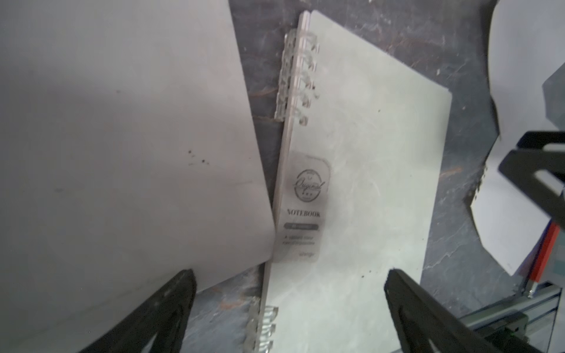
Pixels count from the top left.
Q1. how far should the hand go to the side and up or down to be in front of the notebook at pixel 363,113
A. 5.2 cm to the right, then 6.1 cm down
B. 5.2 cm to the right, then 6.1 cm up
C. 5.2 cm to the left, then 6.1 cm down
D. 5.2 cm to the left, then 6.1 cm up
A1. B. 5.2 cm to the right, then 6.1 cm up

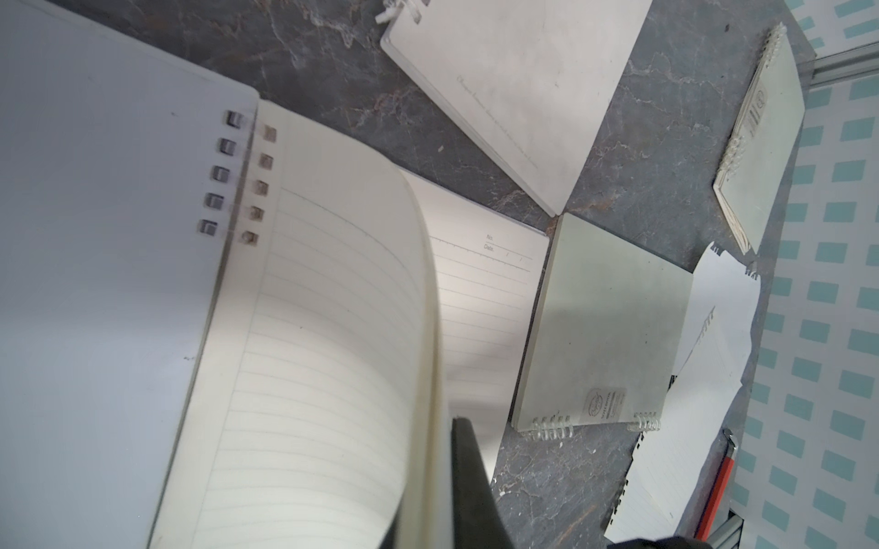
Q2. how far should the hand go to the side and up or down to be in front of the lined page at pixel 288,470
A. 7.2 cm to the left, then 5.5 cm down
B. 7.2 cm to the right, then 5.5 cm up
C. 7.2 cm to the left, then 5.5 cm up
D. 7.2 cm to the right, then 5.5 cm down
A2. A. 7.2 cm to the left, then 5.5 cm down

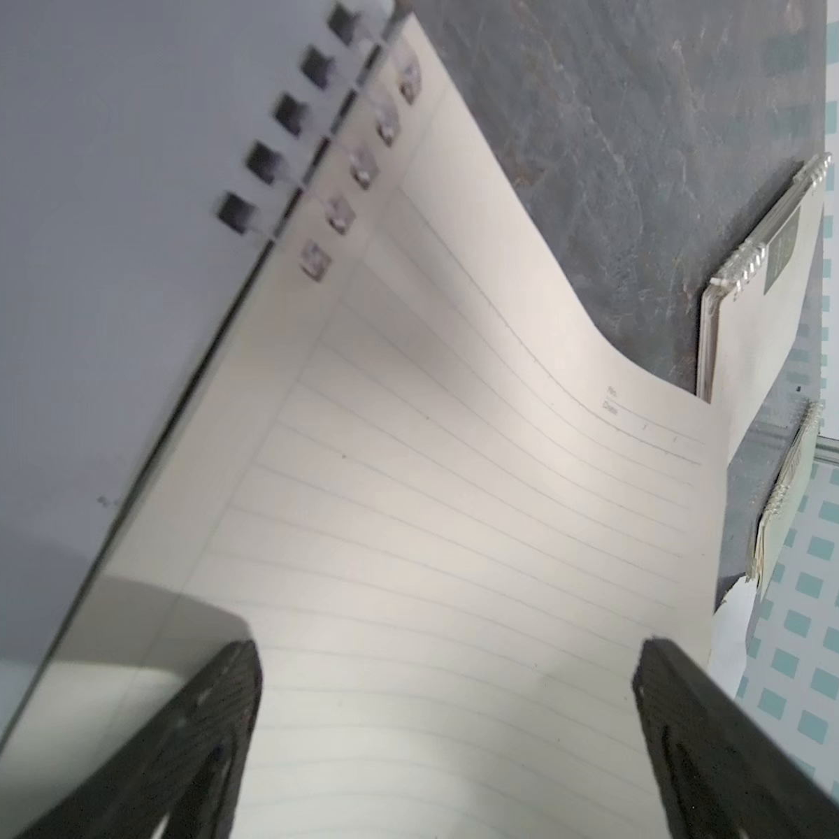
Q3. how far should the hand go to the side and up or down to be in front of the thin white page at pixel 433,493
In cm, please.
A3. 0.1 cm to the left, then 0.9 cm up

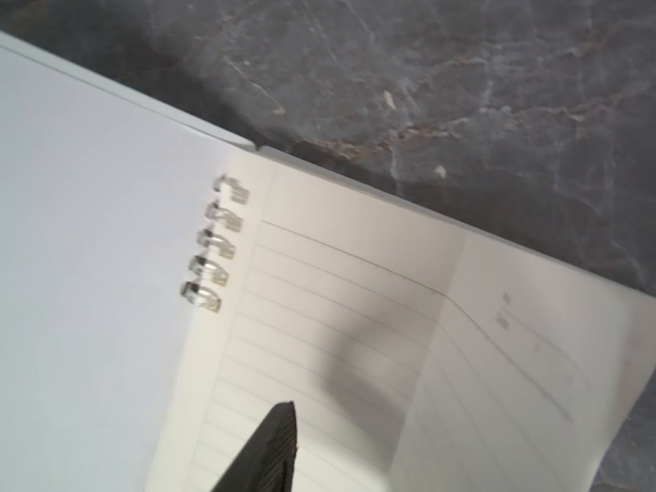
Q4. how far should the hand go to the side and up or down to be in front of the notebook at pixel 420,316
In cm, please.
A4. 1.7 cm to the right, then 1.4 cm up

